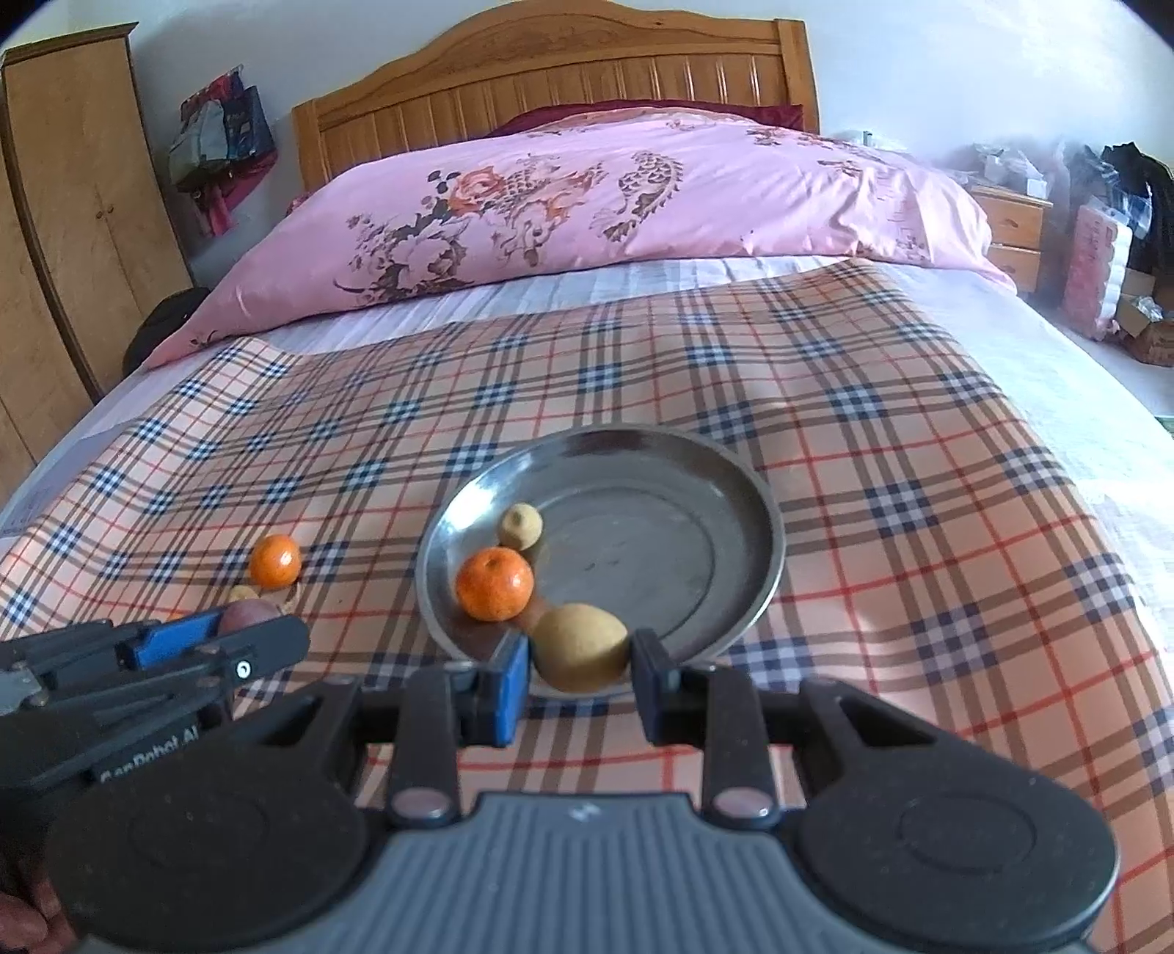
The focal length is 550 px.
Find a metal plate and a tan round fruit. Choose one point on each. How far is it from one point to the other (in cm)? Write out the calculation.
Metal plate: at (662, 531), depth ≈ 34.0 cm
Tan round fruit: at (580, 643), depth ≈ 13.3 cm
Difference in the image plane ≈ 5.3 cm
Depth difference = 34.0 - 13.3 = 20.7 cm
Total distance = sqrt(difference in the image plane^2 + depth difference^2) = sqrt(5.3^2 + 20.7^2) = 21.4 cm
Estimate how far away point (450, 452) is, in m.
0.438
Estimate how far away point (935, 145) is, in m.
1.443
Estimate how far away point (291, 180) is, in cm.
173.3
